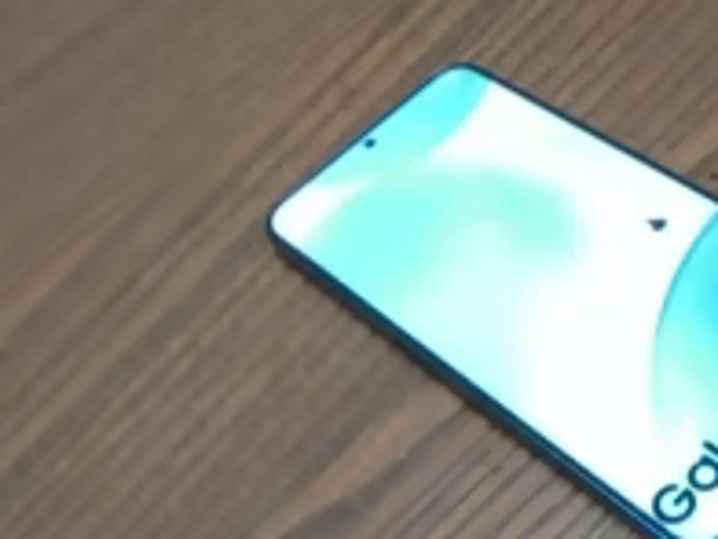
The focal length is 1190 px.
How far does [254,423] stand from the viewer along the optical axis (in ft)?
0.964

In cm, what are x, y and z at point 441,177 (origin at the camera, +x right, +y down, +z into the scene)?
(2.2, -2.4, 31.4)

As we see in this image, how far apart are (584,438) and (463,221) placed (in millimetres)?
74

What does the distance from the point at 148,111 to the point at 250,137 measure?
0.139 ft

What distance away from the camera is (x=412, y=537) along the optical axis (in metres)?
0.257

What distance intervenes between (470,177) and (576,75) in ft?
0.173

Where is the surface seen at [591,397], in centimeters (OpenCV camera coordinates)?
(5.0, 2.8, 25.3)

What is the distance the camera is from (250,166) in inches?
14.06

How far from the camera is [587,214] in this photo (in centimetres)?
28.6

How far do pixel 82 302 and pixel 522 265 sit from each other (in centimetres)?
12.6

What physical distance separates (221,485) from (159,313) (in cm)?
6.2

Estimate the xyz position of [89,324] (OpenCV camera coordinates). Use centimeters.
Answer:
(-6.8, 1.5, 33.7)

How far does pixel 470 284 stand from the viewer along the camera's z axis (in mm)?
287

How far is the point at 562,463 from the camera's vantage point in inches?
9.73

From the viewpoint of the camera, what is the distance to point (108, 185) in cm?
37.4

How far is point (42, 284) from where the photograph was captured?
355 mm

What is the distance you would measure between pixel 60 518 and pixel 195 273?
0.241 feet

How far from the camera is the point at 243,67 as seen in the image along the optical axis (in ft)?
1.283
